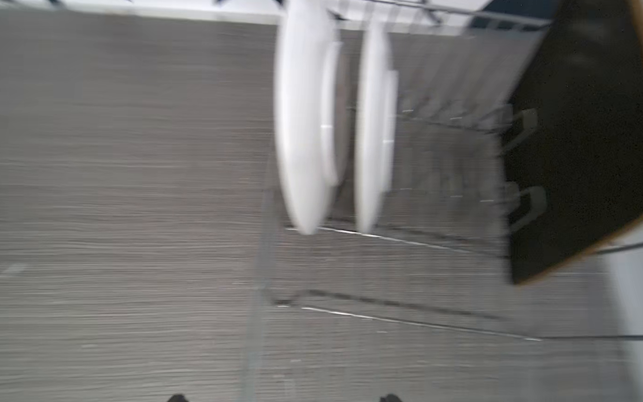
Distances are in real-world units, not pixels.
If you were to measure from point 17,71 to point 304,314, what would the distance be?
0.449m

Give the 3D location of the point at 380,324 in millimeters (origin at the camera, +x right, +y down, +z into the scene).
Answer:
(61, 125, 331)

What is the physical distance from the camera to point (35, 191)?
0.317m

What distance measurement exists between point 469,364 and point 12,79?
0.617m

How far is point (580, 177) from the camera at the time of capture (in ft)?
0.812

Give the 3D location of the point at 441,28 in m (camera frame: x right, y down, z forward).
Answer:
(0.174, -0.237, 0.515)

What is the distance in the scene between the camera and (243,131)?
387mm

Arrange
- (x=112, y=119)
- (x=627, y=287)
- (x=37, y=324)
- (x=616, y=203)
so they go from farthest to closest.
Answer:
1. (x=627, y=287)
2. (x=112, y=119)
3. (x=37, y=324)
4. (x=616, y=203)

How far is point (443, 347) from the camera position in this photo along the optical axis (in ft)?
1.096

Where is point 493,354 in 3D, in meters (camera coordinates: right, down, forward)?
(0.181, 0.155, 0.341)

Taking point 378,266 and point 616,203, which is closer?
point 616,203

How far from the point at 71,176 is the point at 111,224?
75 mm

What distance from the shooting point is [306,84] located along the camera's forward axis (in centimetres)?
21.5

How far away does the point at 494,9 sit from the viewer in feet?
1.703

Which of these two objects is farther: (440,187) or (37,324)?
(440,187)

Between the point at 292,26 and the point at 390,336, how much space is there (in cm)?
28.2

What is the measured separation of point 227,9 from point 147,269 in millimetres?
367

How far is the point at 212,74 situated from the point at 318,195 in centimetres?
26.0

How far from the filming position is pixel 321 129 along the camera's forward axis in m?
0.236

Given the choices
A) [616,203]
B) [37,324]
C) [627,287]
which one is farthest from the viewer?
[627,287]

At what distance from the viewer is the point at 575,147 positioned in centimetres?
25.7

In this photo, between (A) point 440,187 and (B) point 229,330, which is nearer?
(B) point 229,330

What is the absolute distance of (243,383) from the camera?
0.942 feet
